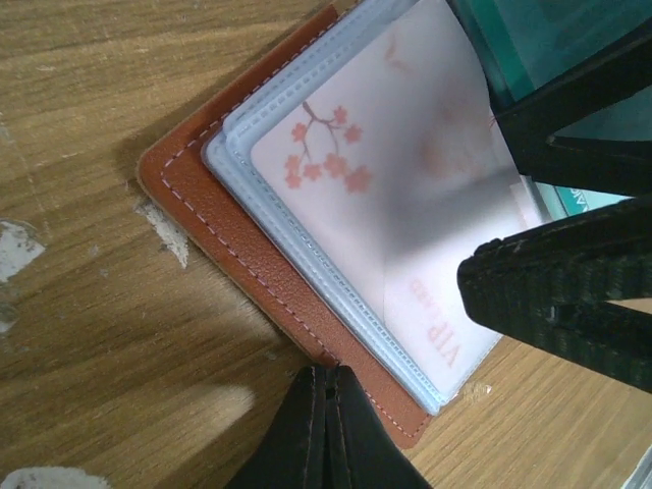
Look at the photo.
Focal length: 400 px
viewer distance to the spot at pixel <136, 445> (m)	0.08
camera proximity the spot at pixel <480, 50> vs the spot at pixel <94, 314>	spot at pixel <94, 314>
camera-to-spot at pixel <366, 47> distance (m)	0.08
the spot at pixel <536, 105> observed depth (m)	0.09
